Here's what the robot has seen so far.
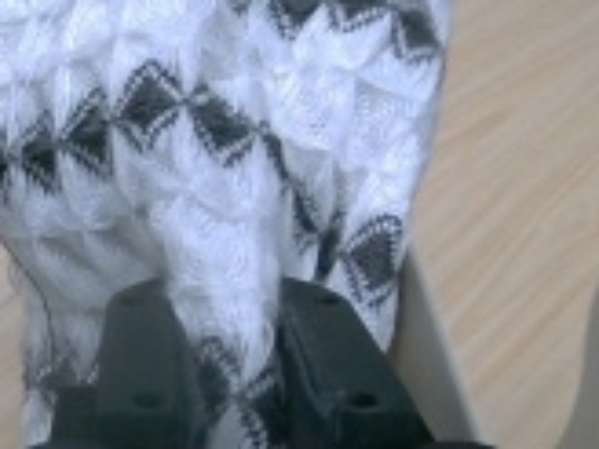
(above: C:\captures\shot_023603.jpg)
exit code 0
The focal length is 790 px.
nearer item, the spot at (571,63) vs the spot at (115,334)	The spot at (115,334).
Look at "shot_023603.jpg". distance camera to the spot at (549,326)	33 cm.
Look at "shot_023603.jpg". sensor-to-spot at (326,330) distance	9 cm.
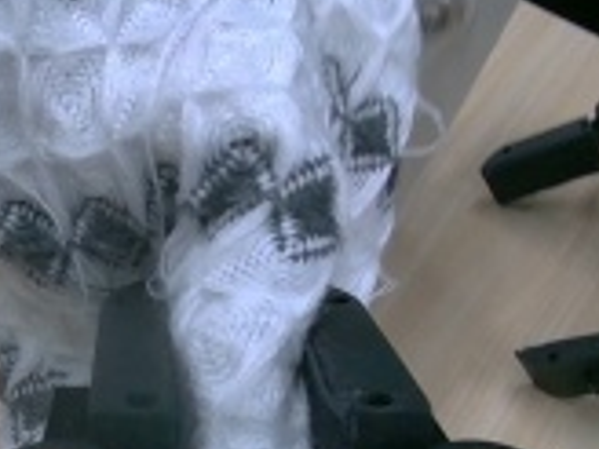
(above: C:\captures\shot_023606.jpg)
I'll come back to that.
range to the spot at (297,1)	9 cm.
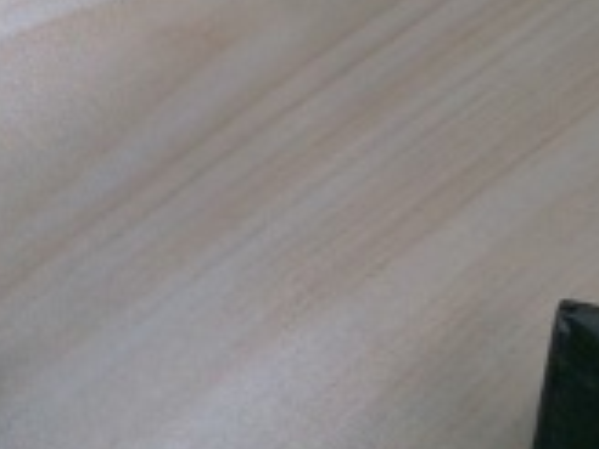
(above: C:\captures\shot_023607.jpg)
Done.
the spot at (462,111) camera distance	15 cm.
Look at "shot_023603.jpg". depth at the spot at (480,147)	40 cm.
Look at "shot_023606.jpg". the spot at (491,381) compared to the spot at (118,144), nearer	The spot at (118,144).
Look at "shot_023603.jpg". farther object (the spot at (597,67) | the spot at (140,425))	The spot at (597,67).
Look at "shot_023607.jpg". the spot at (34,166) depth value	13 cm.
